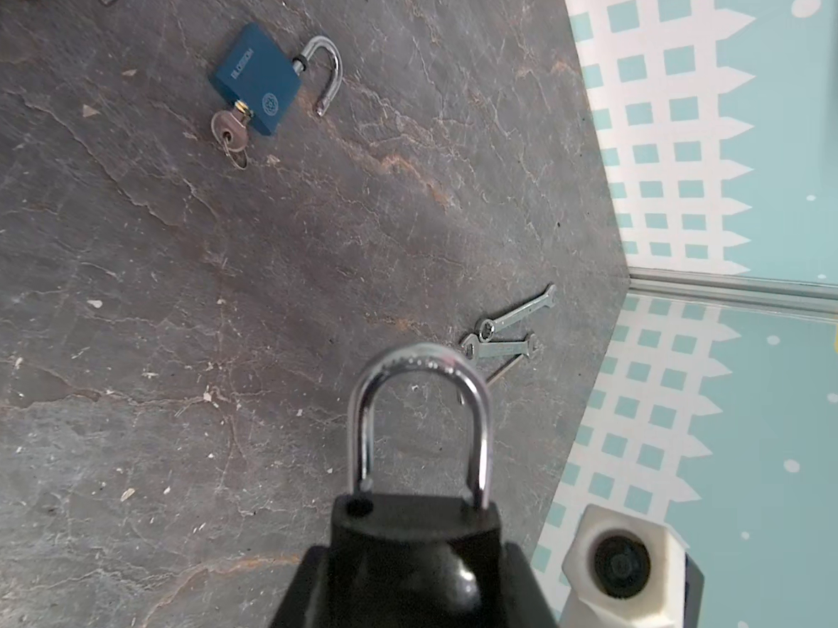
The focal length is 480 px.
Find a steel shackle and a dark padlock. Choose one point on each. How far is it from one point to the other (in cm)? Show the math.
Steel shackle: at (436, 359), depth ≈ 10.4 cm
Dark padlock: at (413, 545), depth ≈ 8.3 cm
Offset in the image plane ≈ 2.9 cm
Depth offset = 10.4 − 8.3 = 2.1 cm
Total distance = √(offset in the image plane² + depth offset²) = √(2.9² + 2.1²) = 3.6 cm
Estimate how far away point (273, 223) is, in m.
0.272
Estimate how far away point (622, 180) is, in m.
0.692
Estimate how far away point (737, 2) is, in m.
0.464
